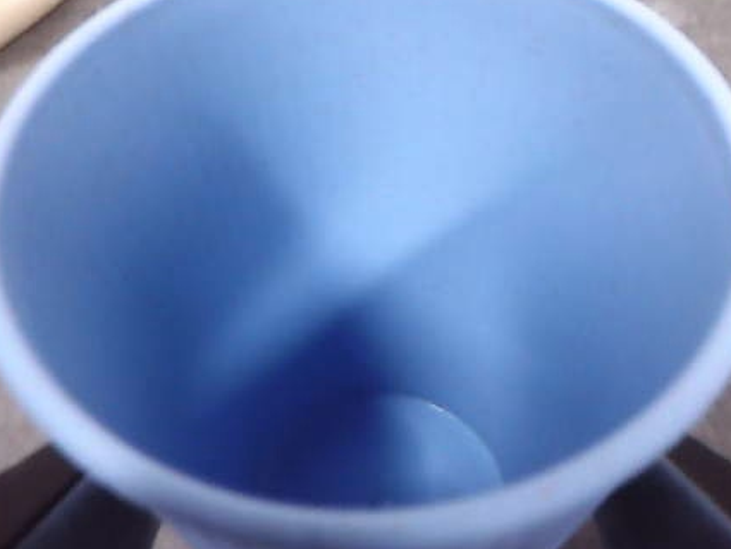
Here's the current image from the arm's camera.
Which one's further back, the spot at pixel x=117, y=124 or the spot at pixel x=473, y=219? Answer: The spot at pixel x=473, y=219
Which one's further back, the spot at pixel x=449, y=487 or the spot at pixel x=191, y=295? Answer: The spot at pixel x=449, y=487
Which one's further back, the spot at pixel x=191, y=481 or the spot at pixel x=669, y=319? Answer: The spot at pixel x=669, y=319
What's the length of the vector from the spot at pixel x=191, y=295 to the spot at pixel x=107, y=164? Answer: Roughly 1.2 inches
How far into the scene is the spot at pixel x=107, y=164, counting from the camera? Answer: Roughly 4.0 inches
